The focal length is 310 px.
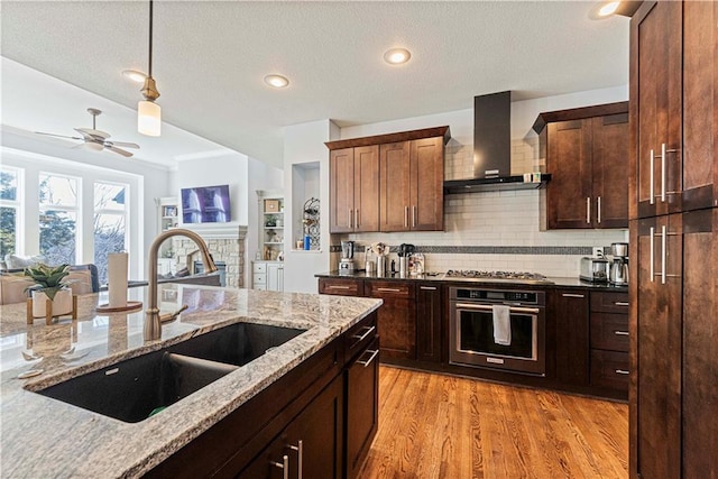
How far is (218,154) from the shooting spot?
7105mm

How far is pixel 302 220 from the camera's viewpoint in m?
4.18

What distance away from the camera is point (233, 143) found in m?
4.78

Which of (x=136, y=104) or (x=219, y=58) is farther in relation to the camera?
(x=136, y=104)

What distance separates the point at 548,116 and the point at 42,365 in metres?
3.69

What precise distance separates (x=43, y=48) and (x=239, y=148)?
274 cm

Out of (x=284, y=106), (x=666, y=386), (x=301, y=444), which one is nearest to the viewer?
(x=301, y=444)

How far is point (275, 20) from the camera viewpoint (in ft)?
6.94

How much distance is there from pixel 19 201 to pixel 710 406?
8.72 metres

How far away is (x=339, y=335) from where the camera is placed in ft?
4.28

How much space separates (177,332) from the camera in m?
1.22

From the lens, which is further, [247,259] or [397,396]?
[247,259]

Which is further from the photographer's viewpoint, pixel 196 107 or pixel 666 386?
pixel 196 107

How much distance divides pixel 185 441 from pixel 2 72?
16.4 ft

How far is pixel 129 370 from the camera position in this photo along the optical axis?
41.3 inches

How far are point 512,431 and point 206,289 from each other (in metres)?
2.34

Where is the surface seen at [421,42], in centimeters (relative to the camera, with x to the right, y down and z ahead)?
(47, -148, 233)

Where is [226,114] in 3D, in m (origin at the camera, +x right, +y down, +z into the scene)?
(-1.57, -1.47, 3.68)

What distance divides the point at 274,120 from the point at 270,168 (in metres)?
3.78

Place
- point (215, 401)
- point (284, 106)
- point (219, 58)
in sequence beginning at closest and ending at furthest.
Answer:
point (215, 401)
point (219, 58)
point (284, 106)

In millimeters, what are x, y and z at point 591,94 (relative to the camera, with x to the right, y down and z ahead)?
(2309, -1435, 3098)

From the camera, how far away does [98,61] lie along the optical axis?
2.57 meters

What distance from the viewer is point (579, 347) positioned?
2.60 m
